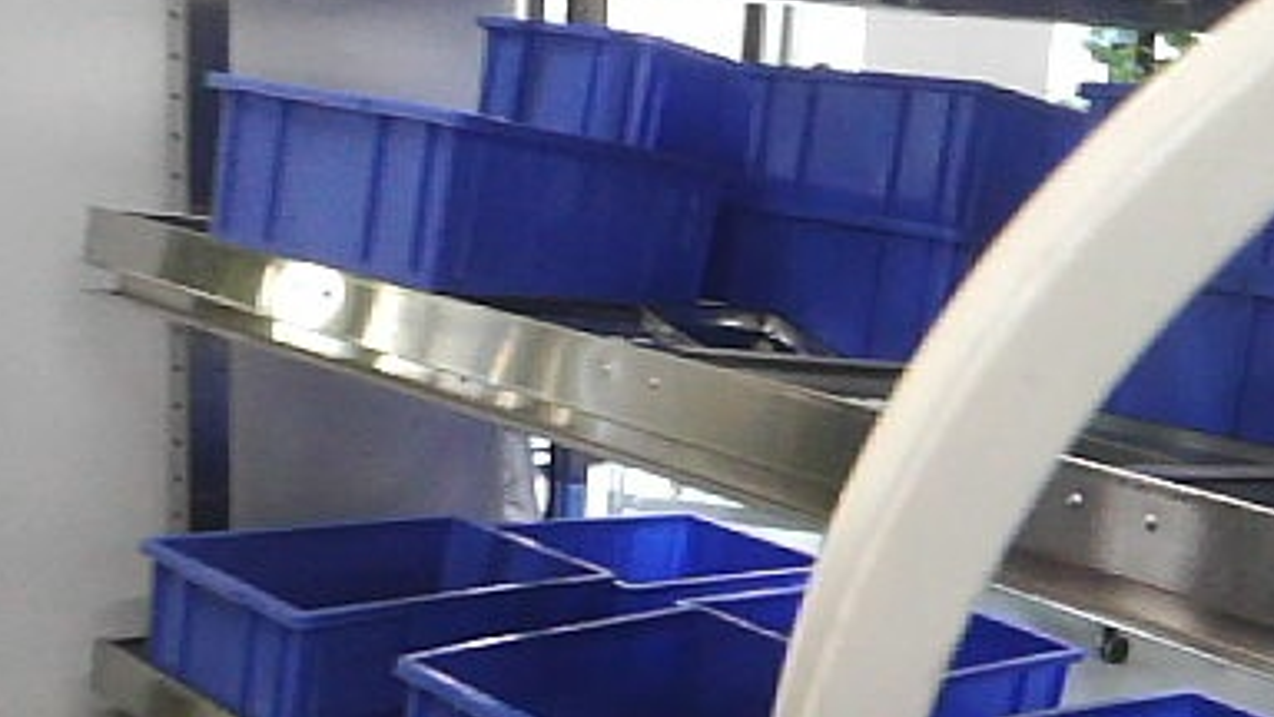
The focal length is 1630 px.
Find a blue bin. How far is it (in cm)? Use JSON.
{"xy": [286, 622], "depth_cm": 190.3}
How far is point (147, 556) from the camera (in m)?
2.070
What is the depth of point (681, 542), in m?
2.464
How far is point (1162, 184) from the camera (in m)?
0.085
